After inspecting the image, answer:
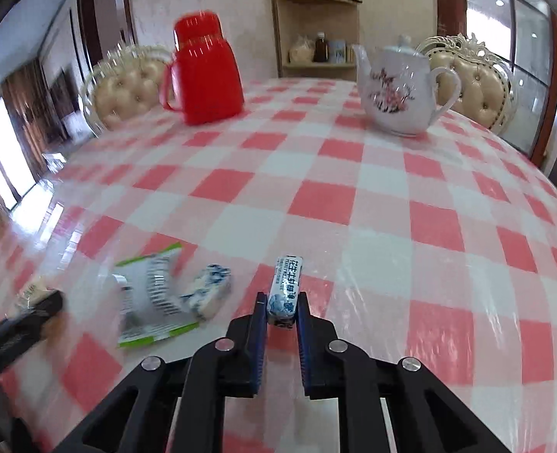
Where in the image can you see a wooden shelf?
[315, 27]

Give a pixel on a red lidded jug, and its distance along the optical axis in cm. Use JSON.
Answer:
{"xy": [201, 72], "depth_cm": 34.4}

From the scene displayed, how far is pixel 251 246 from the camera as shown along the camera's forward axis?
0.603 ft

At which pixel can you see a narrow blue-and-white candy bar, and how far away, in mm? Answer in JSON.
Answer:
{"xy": [286, 290], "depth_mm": 109}

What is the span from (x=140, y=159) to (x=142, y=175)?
73mm

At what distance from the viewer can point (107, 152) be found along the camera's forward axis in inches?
16.29

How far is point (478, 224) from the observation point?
17.9cm

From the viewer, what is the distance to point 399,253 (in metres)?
0.166

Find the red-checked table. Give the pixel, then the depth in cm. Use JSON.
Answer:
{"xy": [396, 201], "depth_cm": 21.0}

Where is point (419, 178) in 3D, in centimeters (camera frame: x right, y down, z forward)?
(16.1, -5.7, 23.6)

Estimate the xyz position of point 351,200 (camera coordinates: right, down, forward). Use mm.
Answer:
(68, -24, 215)

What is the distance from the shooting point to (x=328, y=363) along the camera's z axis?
6.6cm

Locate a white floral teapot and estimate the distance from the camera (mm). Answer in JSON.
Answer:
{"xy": [400, 93], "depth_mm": 267}

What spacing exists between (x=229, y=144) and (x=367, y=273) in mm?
263

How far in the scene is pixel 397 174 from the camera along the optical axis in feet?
0.798

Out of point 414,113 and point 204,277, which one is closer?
point 204,277

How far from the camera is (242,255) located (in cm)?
17.8

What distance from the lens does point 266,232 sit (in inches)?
7.59

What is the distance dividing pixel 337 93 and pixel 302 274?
527 millimetres

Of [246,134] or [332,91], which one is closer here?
[246,134]

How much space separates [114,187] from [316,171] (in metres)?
0.283
